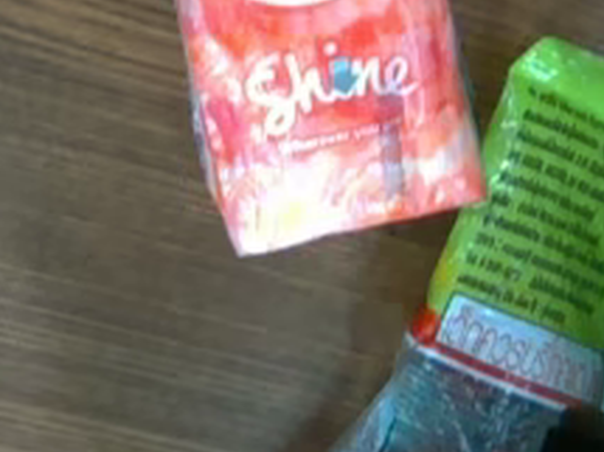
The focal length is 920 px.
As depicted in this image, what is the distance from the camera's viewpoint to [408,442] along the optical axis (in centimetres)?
23.5

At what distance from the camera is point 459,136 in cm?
19.2

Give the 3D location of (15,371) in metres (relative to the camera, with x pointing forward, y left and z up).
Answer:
(0.221, 0.071, -0.037)

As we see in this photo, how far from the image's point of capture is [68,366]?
224 mm

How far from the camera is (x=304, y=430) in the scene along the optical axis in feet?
0.804

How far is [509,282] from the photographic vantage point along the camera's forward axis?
0.727ft

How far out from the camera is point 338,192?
191mm

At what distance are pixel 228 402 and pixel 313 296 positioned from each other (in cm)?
3.5

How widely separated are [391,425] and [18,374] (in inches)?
3.63

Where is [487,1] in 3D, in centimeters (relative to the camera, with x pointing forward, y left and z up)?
(22.0, -4.1, 5.2)

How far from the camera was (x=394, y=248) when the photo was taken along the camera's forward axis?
234 mm

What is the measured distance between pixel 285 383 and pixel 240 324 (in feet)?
0.066

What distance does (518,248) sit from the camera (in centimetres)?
22.1

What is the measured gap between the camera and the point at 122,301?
0.222 m

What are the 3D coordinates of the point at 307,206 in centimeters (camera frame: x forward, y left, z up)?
(19.1, 0.0, 0.4)

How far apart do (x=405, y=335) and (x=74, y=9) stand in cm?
11.5

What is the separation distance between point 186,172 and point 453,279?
0.065m

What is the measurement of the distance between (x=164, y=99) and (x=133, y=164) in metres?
0.017
